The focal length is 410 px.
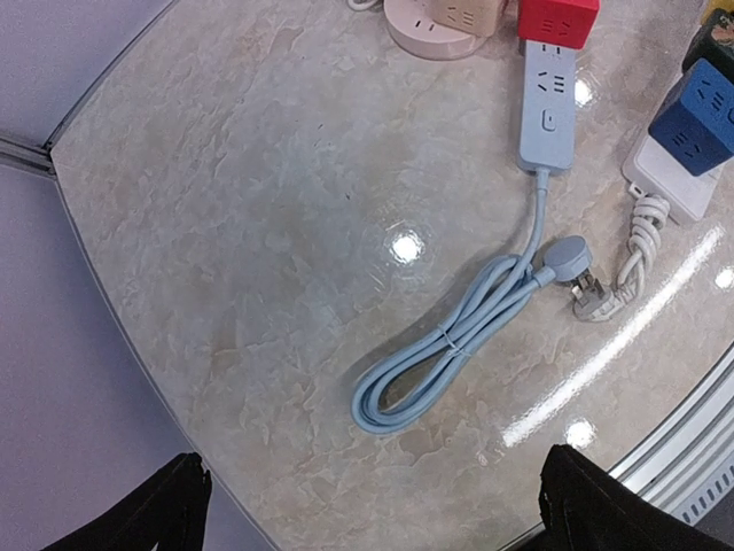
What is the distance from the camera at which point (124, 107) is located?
15.90 inches

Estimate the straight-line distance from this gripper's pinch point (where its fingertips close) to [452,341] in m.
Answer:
0.199

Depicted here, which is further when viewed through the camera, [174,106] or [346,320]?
[174,106]

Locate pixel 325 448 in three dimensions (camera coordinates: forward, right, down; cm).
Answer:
(33.0, -3.8, 14.9)

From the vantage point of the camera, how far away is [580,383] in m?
0.289

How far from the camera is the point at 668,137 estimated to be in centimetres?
24.2

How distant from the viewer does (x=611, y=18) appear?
0.294 metres

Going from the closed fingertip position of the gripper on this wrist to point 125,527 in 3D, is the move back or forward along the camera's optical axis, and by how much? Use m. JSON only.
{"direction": "back", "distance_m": 0.037}

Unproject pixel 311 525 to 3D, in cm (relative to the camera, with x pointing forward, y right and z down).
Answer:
(32.9, -5.3, 23.3)

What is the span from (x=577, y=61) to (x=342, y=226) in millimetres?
266

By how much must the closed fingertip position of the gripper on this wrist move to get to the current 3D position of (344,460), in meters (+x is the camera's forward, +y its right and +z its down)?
(0.232, -0.022, 0.109)

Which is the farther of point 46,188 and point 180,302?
point 46,188

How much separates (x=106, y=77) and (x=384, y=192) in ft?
1.389

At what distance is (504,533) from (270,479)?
0.718 ft

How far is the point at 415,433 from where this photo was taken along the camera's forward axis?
1.035ft

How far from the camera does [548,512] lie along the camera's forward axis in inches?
3.43

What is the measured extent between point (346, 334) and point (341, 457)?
109mm

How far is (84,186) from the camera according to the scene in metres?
0.410

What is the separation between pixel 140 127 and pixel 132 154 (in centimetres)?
3.2

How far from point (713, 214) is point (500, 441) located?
0.918 feet

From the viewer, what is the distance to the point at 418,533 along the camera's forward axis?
1.013ft

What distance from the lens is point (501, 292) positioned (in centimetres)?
27.7

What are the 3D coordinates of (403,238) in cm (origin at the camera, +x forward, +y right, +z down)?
(32.6, 2.8, -3.1)

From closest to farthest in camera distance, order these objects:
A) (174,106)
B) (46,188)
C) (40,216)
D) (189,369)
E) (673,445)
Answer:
(673,445) < (189,369) < (174,106) < (40,216) < (46,188)

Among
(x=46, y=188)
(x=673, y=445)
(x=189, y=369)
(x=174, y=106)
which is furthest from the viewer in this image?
(x=46, y=188)

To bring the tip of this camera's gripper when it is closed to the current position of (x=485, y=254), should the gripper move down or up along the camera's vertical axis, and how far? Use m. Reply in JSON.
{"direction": "up", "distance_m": 0.068}

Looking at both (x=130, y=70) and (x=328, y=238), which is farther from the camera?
(x=130, y=70)
